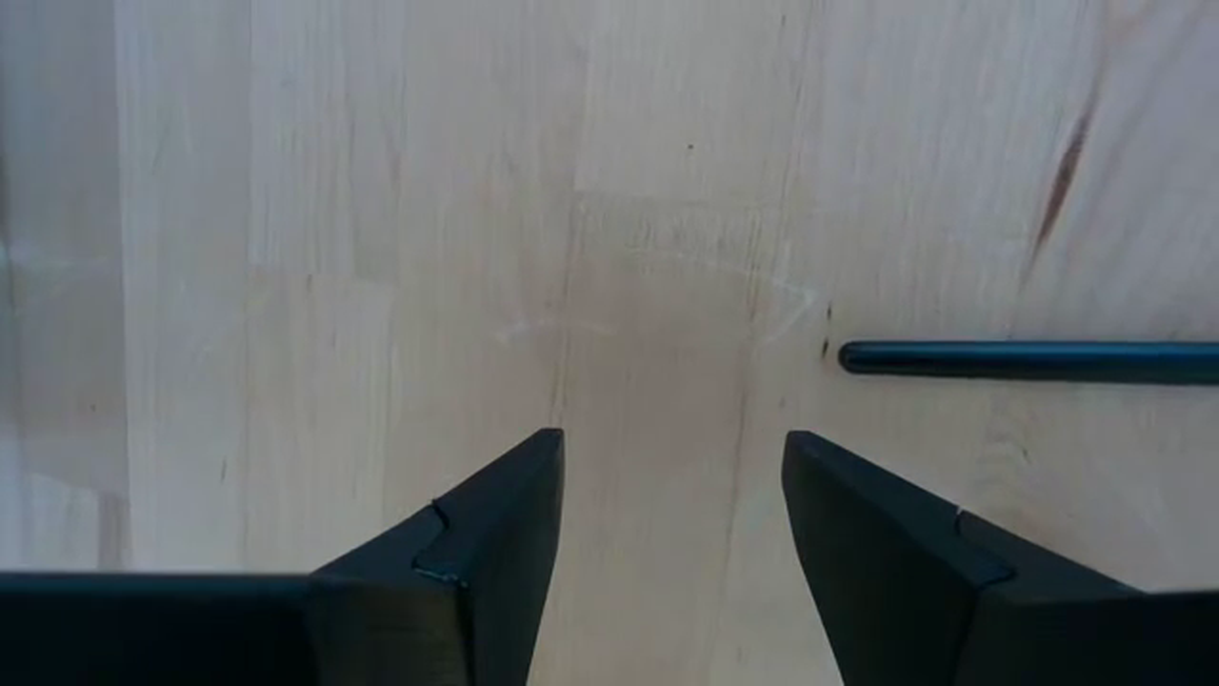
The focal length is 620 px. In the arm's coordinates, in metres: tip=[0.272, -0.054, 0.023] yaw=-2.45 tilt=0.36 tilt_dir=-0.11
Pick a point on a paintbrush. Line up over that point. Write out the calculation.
Paintbrush: at (1031, 359)
Spot straight below the gripper: (697, 419)
Offset right in the picture ≈ 0.066 m
Offset up in the picture ≈ 0.015 m
Picture right, in the arm's axes = (cos(yaw), sin(yaw)) = (cos(-2.45), sin(-2.45)) = (-0.770, -0.638)
Picture up, in the arm's axes = (-sin(yaw), cos(yaw)) = (0.638, -0.770)
Move = offset right × picture right + offset up × picture up = 0.066 × (-0.770, -0.638) + 0.015 × (0.638, -0.770) = (-0.041, -0.054) m
Target = tip + move = (0.272, -0.054) + (-0.041, -0.054) = (0.231, -0.108) m
Length of the move = √((-0.041)² + (-0.054)²) = 0.068 m
Lined up before moving (within 0.02 m)? 0.068 ≥ 0.02, so no
